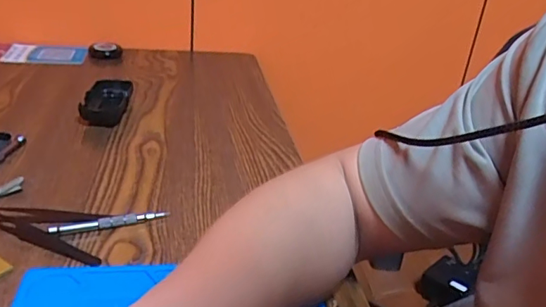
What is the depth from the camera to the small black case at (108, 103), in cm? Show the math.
Edges: (79, 103), (129, 103)
Real span parallel to the image plane ≈ 6.7 cm
Span in pixels = 129 - 79 = 50 px
Focal length ≈ 500 px
Distance = focal length * real span / span in pixels = 500 * 6.7 / 50 = 67.0 cm
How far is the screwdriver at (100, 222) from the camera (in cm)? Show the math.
Edges: (46, 231), (169, 214)
Real span parallel to the image plane ≈ 11.3 cm
Span in pixels = sqrt((169 - 46)^2 + (231 - 214)^2) = 124 px
Distance = focal length * real span / span in pixels = 500 * 11.3 / 124 = 45.6 cm
